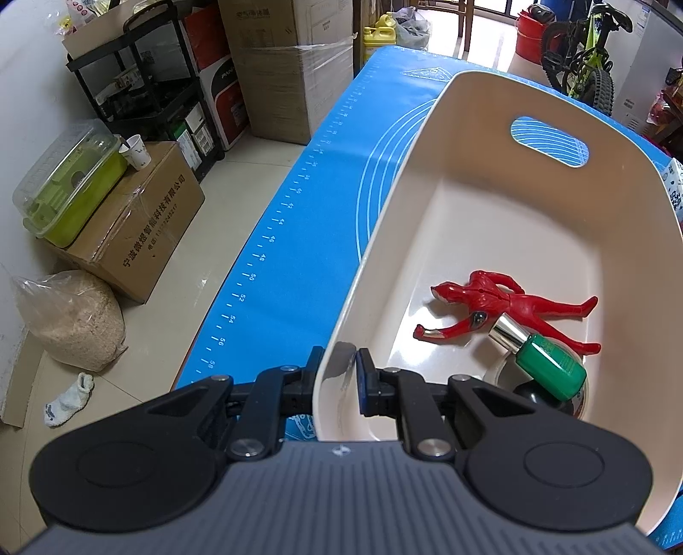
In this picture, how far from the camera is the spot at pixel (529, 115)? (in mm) 216 mm
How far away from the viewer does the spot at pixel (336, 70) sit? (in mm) 882 mm
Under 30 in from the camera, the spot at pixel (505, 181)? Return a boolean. True
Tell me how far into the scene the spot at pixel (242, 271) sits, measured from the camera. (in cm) 25.5 cm
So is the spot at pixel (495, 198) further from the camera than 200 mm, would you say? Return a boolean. True
